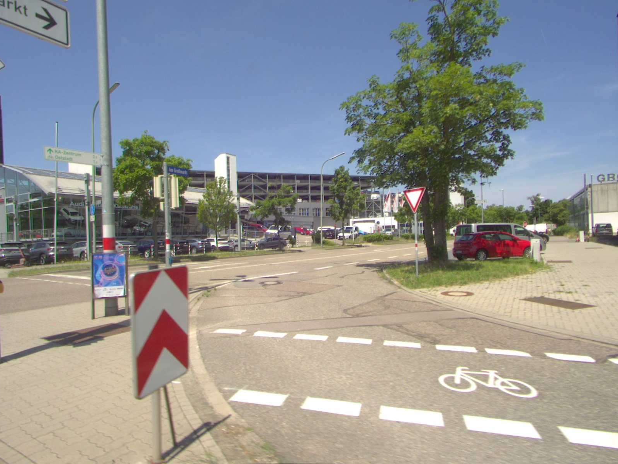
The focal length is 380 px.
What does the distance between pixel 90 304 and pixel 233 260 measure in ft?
52.9

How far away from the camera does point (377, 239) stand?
60.1 meters

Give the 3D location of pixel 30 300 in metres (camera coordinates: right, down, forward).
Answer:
(-7.45, 1.75, 9.66)

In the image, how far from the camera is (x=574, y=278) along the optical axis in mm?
11841

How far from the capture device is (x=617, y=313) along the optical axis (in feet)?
24.1

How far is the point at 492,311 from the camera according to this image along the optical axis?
26.5 feet

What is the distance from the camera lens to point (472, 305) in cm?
861

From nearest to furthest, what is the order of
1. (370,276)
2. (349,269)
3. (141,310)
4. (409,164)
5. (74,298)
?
(141,310)
(74,298)
(409,164)
(370,276)
(349,269)

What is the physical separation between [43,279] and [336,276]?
11.8 m

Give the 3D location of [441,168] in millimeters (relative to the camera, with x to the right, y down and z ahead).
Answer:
(4280, -1987, 12656)

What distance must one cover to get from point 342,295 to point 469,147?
259 inches

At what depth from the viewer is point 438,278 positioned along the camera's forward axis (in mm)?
11868

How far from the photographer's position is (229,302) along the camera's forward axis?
8.95m

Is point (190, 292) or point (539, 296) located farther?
point (190, 292)

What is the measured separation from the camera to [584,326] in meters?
6.70

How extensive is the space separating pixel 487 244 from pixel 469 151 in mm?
8064

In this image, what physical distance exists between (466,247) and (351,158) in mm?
7350

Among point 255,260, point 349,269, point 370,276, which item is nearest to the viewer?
point 370,276

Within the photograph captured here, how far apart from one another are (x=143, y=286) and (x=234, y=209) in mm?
22676

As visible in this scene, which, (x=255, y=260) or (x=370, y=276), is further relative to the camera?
(x=255, y=260)

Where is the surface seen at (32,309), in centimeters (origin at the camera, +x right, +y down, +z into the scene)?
(-625, 168, 815)

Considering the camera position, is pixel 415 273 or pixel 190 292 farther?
pixel 415 273

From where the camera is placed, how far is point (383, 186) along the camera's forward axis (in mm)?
16797
